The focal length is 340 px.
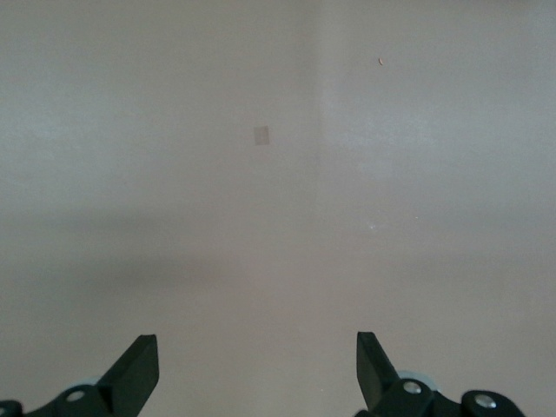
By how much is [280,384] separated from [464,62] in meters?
0.65

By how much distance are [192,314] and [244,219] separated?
0.19 m

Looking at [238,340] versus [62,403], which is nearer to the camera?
[62,403]

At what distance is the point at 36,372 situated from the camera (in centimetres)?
58.3

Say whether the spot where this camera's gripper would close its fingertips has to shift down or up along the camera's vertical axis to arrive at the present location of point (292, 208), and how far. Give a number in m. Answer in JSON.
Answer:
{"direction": "up", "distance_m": 0.069}

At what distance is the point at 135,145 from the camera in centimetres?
54.1

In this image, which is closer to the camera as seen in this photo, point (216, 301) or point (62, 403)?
point (62, 403)

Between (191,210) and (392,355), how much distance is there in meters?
0.45

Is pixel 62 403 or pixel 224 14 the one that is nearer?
pixel 62 403

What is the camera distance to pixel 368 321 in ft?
2.01

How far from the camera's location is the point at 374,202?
583mm

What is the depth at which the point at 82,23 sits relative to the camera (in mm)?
510

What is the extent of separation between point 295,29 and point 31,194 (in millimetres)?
501

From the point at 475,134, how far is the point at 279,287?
17.04 inches

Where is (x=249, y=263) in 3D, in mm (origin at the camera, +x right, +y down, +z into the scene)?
(-53, 89, 583)

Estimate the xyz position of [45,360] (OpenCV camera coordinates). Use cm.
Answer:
(-41.0, 25.8, 58.2)

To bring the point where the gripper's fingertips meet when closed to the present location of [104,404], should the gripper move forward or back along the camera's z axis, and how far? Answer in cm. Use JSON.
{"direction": "back", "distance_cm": 6.5}

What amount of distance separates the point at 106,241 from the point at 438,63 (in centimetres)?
62.8

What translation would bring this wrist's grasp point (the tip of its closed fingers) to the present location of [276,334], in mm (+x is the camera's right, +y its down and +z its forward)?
(3, 157, 441)

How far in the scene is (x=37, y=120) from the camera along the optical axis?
0.53 m

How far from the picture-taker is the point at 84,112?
0.53m

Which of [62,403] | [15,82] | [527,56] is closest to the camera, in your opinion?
[62,403]

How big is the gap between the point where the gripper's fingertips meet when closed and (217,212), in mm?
418

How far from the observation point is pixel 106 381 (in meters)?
0.11

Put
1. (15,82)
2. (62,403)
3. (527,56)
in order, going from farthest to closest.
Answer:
1. (527,56)
2. (15,82)
3. (62,403)

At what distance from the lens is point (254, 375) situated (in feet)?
2.01

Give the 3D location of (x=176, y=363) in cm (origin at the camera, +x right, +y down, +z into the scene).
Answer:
(-18.6, 27.1, 60.0)
